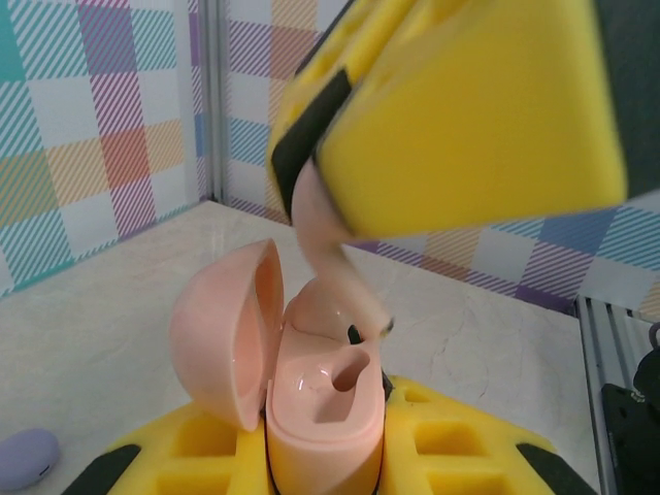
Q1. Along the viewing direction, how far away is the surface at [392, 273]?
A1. about 0.673 metres

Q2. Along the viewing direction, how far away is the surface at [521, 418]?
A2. about 0.442 metres

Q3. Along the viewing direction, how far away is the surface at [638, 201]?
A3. about 0.585 metres

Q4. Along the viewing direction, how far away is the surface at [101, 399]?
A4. about 0.409 metres

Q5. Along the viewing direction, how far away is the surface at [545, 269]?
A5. about 0.682 metres

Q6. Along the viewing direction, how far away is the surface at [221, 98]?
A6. about 0.805 metres

